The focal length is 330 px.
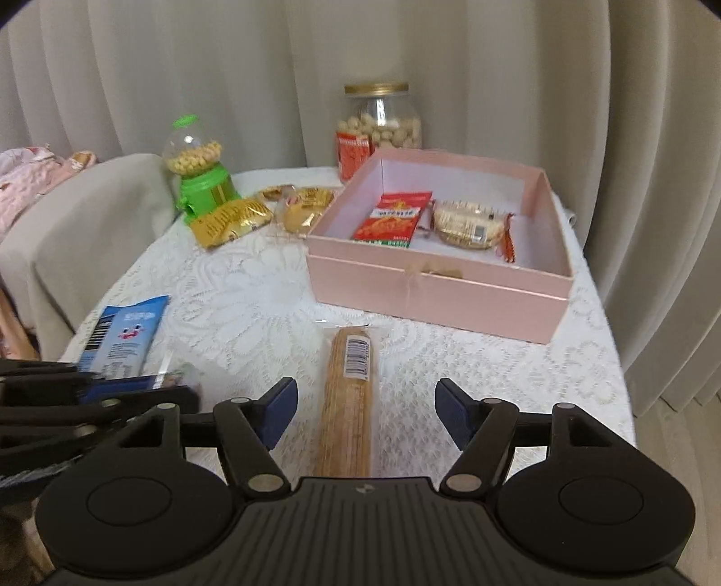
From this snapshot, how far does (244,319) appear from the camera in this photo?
27.8 cm

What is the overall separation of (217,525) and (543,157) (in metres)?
0.56

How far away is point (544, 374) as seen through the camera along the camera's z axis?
0.22m

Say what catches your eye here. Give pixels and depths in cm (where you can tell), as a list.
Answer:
- long cracker pack (347, 406)
- pink box (433, 293): 24.2 cm
- blue snack packet (124, 334): 25.2 cm

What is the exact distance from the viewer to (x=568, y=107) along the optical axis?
1.147 feet

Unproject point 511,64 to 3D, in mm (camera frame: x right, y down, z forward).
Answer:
(200, -327, 346)

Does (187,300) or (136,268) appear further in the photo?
(136,268)

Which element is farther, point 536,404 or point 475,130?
point 475,130

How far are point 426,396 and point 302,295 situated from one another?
144 millimetres

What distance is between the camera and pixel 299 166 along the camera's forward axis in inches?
21.99

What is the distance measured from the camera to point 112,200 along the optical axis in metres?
0.32

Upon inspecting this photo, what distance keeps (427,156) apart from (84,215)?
1.381 feet

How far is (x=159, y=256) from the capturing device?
371mm

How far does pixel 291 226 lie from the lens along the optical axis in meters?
0.35

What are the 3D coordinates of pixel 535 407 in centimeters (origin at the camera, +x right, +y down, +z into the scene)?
(11.5, 7.2, 20.0)

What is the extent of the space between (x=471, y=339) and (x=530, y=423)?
0.572ft

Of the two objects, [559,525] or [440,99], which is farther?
[440,99]

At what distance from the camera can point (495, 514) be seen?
0.05 m
